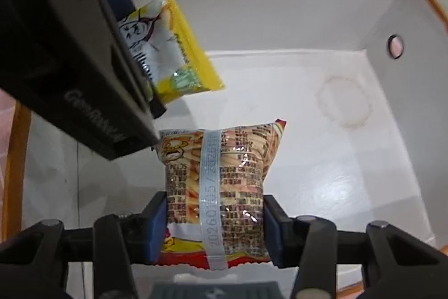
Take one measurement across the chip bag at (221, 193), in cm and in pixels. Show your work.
True size: about 6.2 cm
Edges: (221, 130), (222, 269)
Size in the image = sqrt((222 - 221)^2 + (269 - 130)^2) = 139 px
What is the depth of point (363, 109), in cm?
29.6
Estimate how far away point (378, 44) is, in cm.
30.4
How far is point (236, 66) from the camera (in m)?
0.300
